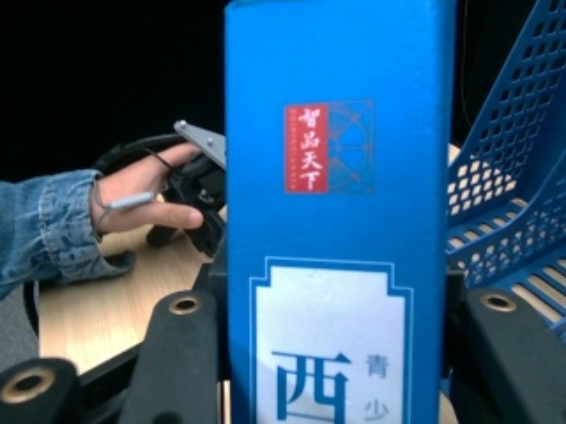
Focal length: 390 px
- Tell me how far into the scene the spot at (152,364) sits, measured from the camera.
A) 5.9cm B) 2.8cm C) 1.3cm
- A) 5.9cm
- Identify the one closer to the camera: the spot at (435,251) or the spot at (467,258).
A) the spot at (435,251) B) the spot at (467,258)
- A) the spot at (435,251)
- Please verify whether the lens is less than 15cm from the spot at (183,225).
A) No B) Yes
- A) No
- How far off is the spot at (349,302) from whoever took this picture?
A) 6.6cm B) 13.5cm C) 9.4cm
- A) 6.6cm
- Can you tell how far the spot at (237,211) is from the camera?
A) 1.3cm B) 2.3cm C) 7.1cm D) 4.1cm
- C) 7.1cm
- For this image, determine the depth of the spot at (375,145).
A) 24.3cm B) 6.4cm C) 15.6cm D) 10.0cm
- B) 6.4cm
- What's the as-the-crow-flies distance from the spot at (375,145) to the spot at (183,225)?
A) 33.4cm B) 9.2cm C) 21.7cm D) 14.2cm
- A) 33.4cm
